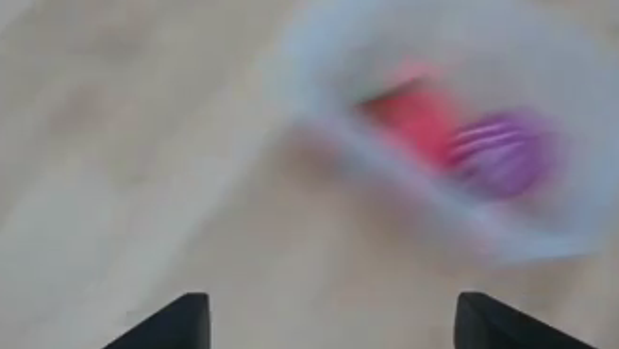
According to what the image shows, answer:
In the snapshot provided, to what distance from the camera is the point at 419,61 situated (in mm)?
423

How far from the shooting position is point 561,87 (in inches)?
16.79

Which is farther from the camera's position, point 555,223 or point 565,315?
point 555,223

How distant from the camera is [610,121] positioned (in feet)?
1.373

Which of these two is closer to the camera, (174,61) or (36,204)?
(36,204)

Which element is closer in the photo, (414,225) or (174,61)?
(414,225)

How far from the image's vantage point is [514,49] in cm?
43.6

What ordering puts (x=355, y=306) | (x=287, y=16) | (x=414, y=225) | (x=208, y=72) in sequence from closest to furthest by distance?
1. (x=355, y=306)
2. (x=414, y=225)
3. (x=208, y=72)
4. (x=287, y=16)

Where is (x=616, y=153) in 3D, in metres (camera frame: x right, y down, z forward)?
(0.200, -0.013, 0.408)

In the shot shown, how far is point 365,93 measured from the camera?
0.407m

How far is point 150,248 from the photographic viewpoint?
1.140 feet

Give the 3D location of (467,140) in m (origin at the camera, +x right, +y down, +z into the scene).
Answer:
(0.090, -0.019, 0.358)

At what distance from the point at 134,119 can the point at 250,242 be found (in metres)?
0.108

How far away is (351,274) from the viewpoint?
0.354 m

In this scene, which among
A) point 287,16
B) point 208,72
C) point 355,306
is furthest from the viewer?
point 287,16

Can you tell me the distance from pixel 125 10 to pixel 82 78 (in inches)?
2.34

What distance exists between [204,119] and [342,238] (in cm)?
11.5

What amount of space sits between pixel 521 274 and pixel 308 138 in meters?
0.153

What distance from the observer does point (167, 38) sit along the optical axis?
410mm

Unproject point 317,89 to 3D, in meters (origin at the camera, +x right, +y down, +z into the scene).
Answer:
(0.005, -0.055, 0.405)

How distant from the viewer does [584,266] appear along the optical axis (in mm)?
372

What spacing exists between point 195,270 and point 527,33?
0.284 m

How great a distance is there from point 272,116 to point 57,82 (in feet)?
0.455
